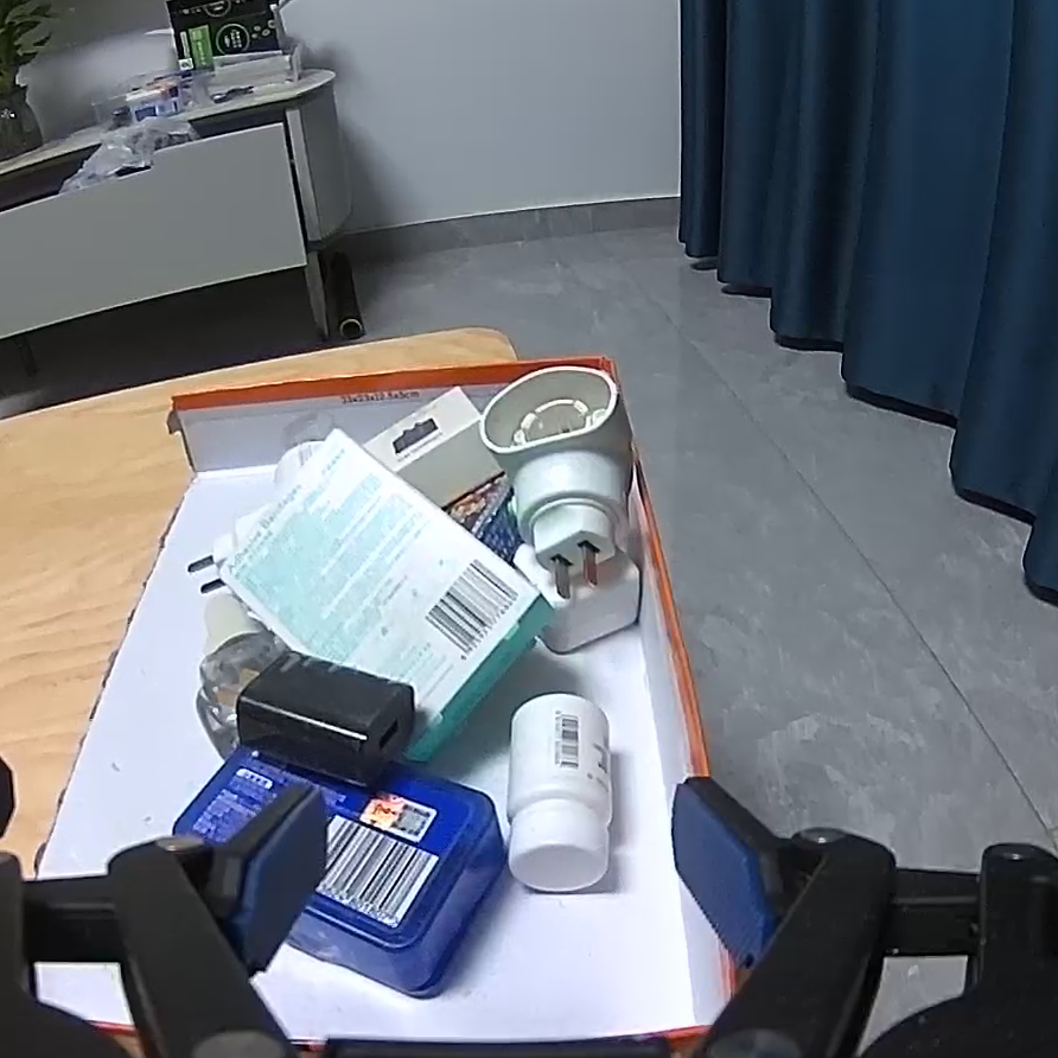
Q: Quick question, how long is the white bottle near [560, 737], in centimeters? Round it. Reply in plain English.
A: At full length, the white bottle near [560, 737] measures close to 6 cm.
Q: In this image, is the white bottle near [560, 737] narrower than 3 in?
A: yes
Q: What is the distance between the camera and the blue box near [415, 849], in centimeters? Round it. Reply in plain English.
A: The range from the camera to the blue box near [415, 849] is 24 cm.
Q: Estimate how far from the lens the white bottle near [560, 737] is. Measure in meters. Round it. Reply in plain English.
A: The z-distance from the camera to the white bottle near [560, 737] is 0.27 m.
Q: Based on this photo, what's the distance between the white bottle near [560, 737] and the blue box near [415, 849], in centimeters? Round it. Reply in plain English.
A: The distance from the white bottle near [560, 737] to the blue box near [415, 849] is 6 cm.
